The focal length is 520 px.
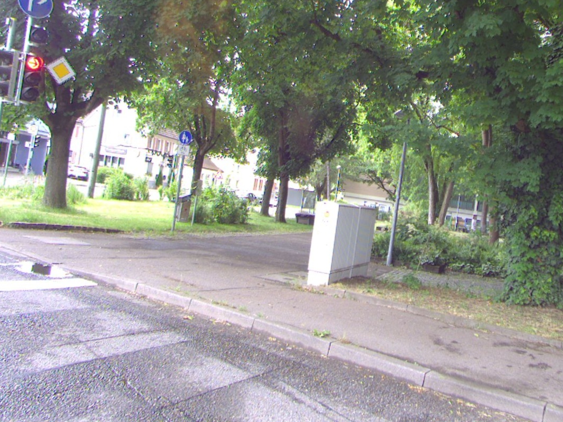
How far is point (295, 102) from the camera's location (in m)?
23.6

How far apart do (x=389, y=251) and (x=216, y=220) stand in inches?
374

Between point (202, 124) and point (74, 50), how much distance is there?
54.8ft

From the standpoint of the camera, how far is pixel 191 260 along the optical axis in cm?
1057

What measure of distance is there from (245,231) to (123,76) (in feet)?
24.5

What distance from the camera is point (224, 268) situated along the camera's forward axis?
9851mm

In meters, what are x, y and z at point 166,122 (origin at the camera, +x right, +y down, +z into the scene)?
(-6.53, -4.98, 31.79)

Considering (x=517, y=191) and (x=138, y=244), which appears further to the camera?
(x=138, y=244)

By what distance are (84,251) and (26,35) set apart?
23.1ft

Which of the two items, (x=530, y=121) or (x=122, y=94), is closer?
(x=530, y=121)

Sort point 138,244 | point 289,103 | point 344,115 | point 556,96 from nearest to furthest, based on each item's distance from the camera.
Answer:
point 556,96 < point 138,244 < point 289,103 < point 344,115

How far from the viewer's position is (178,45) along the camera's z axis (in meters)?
12.7

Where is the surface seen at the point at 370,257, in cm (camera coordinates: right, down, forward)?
(177, 89, 1028)

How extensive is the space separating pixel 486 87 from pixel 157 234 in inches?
423

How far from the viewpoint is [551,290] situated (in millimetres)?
7817

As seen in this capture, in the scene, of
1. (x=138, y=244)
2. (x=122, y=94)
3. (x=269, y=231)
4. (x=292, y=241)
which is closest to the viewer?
(x=138, y=244)

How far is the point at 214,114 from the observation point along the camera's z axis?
31.2m

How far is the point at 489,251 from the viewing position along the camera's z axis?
17.9 meters

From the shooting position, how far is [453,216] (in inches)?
2622

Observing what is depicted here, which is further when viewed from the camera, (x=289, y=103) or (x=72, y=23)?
(x=289, y=103)

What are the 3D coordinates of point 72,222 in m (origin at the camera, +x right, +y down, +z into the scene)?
(-5.07, 0.25, 13.96)

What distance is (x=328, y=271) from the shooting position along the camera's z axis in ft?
27.4

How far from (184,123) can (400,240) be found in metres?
19.8
